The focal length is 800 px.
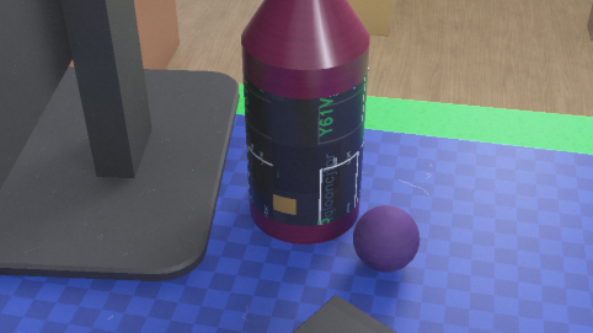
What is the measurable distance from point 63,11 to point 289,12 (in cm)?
13.2

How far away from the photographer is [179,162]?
52.9 cm

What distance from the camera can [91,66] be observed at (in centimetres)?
46.6

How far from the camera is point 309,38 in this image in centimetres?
40.5

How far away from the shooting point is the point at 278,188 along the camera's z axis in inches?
18.08

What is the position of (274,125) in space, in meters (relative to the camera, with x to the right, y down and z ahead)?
(-0.012, -0.022, 0.433)

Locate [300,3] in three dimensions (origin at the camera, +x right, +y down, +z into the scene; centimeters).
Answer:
(0.2, -8.2, 40.4)

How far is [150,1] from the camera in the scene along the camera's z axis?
6.495ft

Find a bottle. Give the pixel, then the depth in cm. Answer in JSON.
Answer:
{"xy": [305, 97], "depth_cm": 41.7}

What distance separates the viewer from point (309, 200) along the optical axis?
18.12 inches

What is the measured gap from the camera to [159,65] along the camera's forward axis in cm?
209.5

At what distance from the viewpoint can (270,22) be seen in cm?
41.1

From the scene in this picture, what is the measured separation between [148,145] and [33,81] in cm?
14.1
